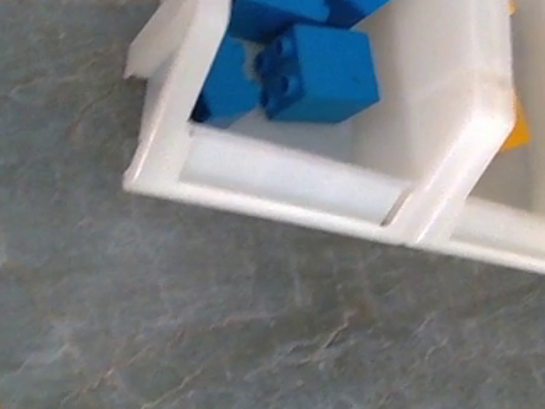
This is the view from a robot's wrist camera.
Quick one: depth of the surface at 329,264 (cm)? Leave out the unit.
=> 28.8
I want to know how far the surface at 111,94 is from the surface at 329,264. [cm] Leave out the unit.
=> 11.5
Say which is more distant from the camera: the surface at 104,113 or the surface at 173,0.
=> surface at 104,113
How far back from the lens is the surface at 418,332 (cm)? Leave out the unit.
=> 30.4
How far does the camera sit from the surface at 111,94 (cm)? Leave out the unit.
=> 25.5
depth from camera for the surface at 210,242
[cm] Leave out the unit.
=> 26.3
